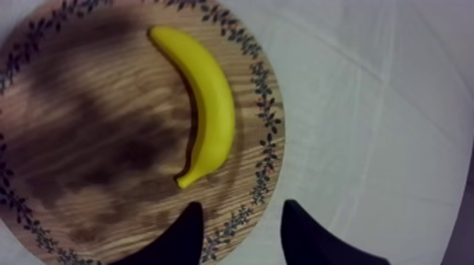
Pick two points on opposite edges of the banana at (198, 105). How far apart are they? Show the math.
Actual span ≈ 13.7 cm
Edges: (185, 33), (211, 171)
Span in pixels = √((211 − 185)² + (171 − 33)²) = 140 px
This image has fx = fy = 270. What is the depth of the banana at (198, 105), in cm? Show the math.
Depth = focal length × actual span ÷ span in pixels = 270 × 13.7 ÷ 140 = 26.4 cm
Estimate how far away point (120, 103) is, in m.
0.24
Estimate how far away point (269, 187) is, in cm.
31.0
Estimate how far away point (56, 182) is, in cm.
21.6
